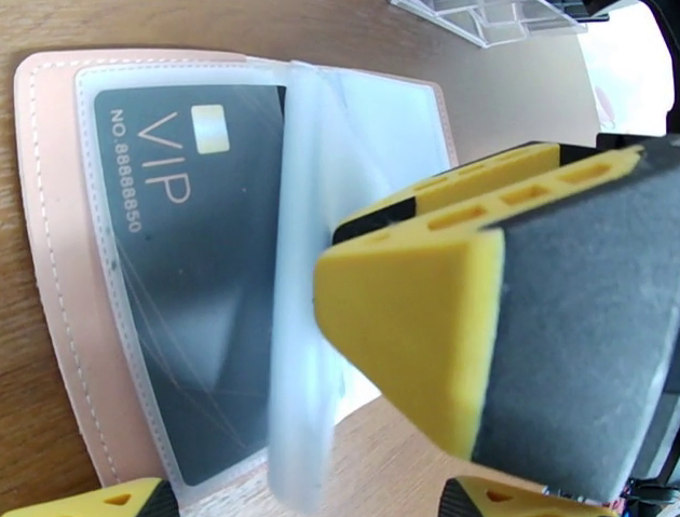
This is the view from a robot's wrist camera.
What depth would a depth sensor at the camera report for the card holder seen at (43, 255)? Tell me briefly.
Roughly 7.4 cm.
What depth would a depth sensor at the camera report for the point at (431, 456)? Tell me briefly.
Roughly 16.7 cm.
What depth would a depth sensor at the camera report for the VIP card seen at (193, 287)? Tell me briefly.
Roughly 9.8 cm.
